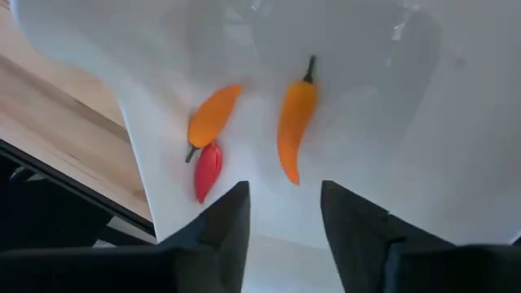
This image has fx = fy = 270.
### Please work out how wide the small red pepper is. I need it in cm. Format: JSON
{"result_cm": 1.6}

### What's the z-distance of the small red pepper from the camera? I need it in cm. Format: JSON
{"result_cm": 17.6}

